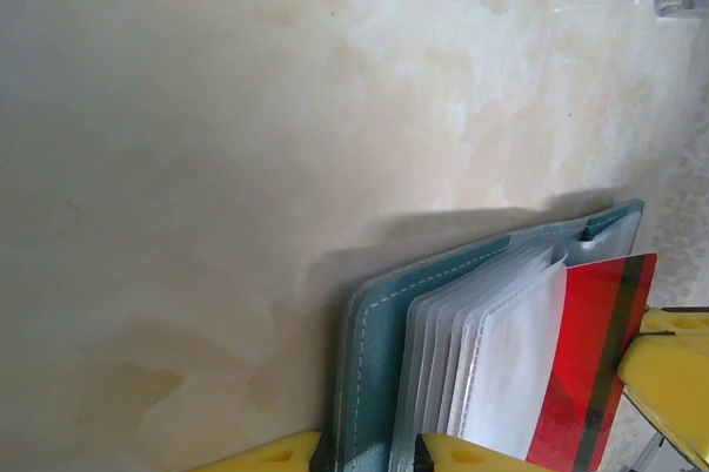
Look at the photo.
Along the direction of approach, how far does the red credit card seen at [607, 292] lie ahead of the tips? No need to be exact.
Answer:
Something like 5 centimetres.
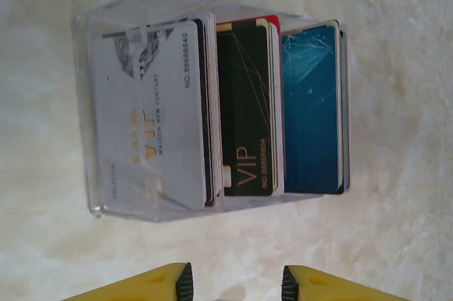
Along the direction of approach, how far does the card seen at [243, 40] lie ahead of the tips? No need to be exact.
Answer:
Something like 10 centimetres.
